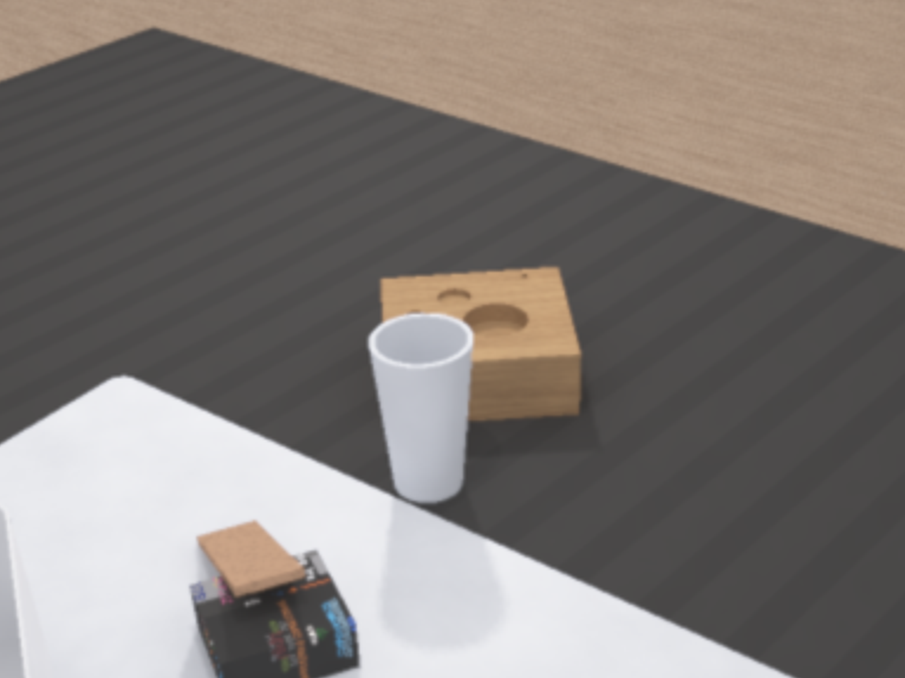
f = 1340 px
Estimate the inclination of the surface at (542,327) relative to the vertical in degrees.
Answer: 89
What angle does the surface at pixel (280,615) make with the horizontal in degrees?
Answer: 0
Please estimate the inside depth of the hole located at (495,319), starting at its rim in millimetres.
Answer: 15
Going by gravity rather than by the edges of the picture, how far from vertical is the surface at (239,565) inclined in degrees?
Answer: 66
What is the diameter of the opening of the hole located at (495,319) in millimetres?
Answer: 49
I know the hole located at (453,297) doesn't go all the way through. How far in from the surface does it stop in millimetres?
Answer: 6
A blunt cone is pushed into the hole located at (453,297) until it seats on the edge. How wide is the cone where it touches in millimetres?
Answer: 26
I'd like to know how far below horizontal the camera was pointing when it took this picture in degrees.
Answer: 31
